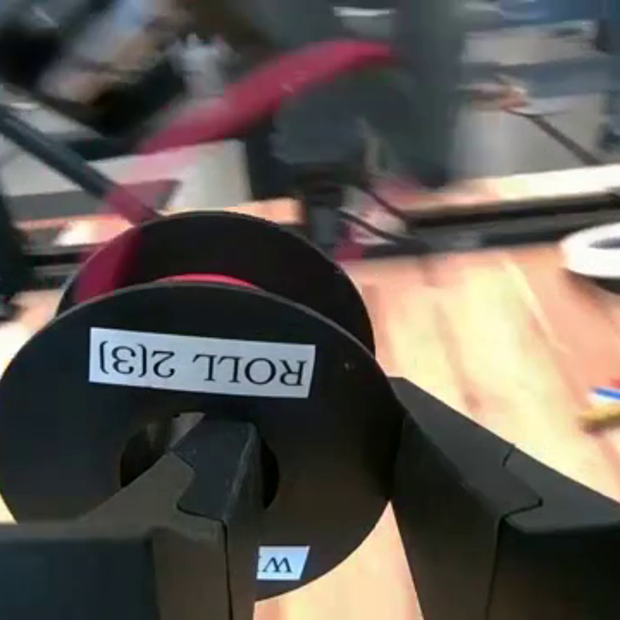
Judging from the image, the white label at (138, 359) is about 1.3 inches long.
